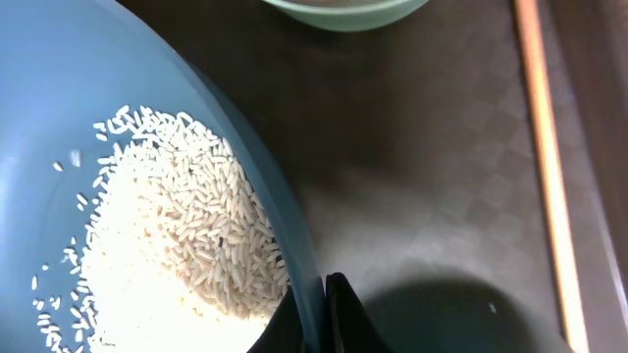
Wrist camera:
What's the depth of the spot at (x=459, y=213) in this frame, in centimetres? 14.2 cm
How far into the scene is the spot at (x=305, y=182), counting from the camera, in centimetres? 15.2 cm
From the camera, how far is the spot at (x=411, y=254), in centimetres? 14.7 cm
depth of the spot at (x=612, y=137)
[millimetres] 129 mm
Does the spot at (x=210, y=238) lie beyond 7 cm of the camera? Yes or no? yes
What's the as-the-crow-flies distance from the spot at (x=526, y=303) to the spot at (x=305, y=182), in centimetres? 11.2 cm
